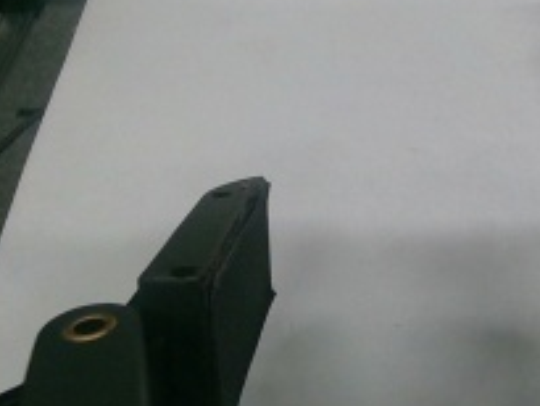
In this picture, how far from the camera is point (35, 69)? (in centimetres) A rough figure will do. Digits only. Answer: 118
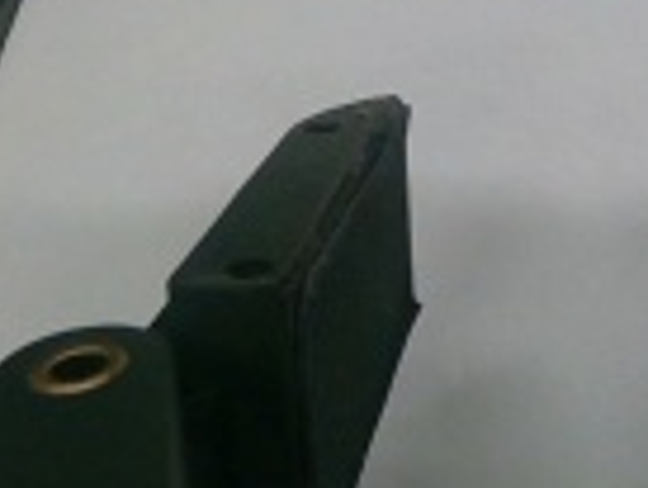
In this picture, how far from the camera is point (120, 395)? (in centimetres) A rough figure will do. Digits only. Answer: 7
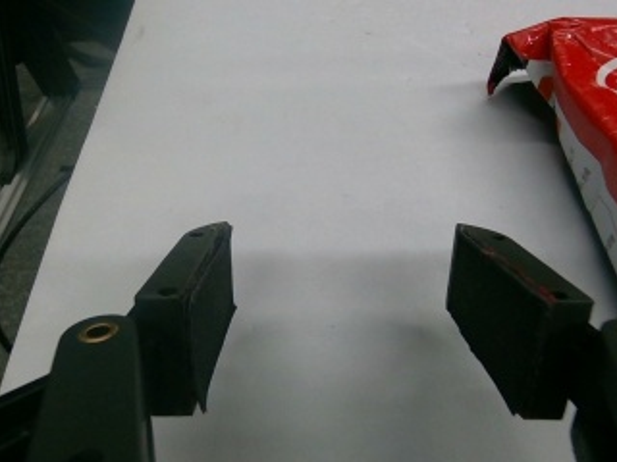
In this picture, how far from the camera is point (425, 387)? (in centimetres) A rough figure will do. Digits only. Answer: 11
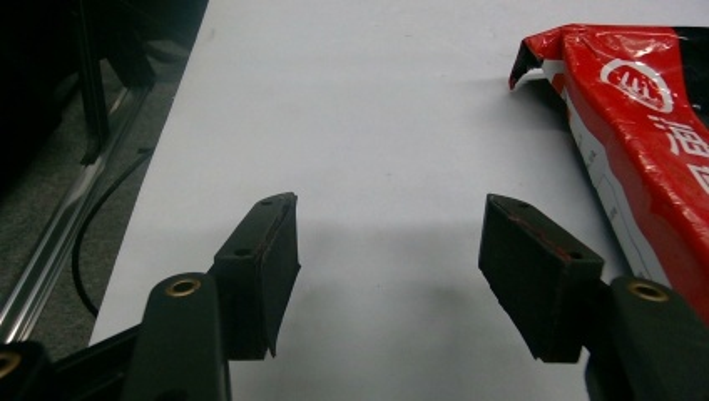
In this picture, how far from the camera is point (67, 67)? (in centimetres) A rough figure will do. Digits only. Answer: 104
